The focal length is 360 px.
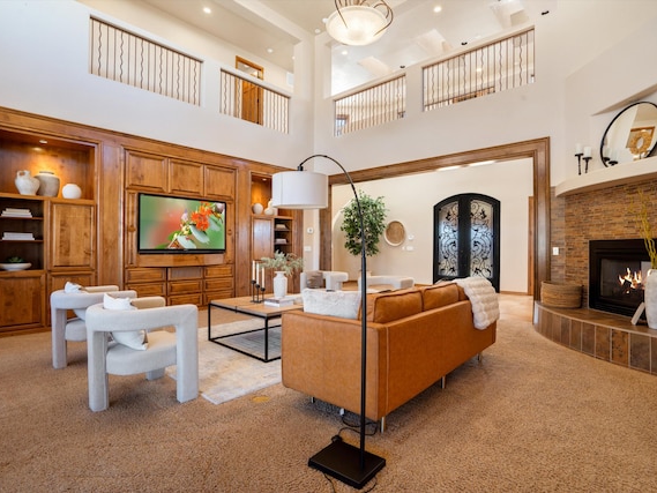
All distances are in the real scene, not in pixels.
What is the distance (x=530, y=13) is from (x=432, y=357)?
24.9 feet

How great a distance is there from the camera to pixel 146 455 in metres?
1.95

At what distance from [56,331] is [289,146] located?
5.39 meters

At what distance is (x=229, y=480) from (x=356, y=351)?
2.97 feet

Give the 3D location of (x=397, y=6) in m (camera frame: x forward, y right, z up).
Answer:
(6.73, 1.30, 4.48)

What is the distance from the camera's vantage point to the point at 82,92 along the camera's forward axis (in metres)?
4.97

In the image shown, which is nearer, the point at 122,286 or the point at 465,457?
the point at 465,457

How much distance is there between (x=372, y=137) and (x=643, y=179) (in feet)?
14.6

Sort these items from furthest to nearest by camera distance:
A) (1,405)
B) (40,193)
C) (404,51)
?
(404,51), (40,193), (1,405)

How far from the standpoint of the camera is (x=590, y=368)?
3.28 m

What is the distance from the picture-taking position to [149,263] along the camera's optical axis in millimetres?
5618

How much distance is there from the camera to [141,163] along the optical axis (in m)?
5.55

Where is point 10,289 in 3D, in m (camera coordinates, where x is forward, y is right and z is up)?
(4.53, -3.90, -0.53)

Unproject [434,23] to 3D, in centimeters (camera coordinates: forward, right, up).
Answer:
(743, 220, 460)

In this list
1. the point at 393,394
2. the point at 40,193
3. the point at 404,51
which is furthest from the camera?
the point at 404,51

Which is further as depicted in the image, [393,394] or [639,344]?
[639,344]

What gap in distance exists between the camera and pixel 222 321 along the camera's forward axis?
5.24m

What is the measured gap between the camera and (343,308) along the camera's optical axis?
93.4 inches

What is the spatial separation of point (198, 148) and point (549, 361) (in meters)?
5.83

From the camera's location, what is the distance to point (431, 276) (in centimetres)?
950

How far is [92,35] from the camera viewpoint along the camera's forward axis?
5.29 metres

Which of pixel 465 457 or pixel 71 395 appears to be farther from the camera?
pixel 71 395

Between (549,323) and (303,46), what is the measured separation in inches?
283
